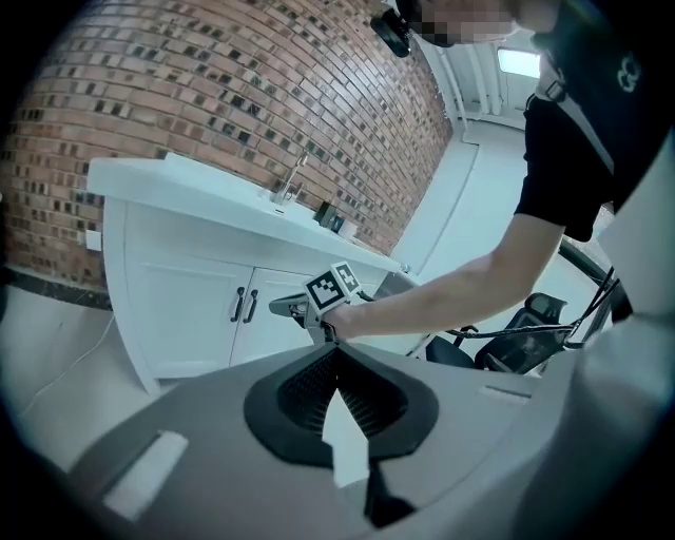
Is the distance from the camera to point <240, 167> greater than the distance to point <192, 243>? Yes or no?
yes
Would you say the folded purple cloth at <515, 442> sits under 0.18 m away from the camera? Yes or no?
I can't answer that: there isn't a folded purple cloth in the photo.
What's the length of the vector from point <447, 246> to point <478, 299>? I need it in m.
about 1.448 m
Are the camera and the doors at <200, 311> less than 0.2 m apart? Yes or no?
no
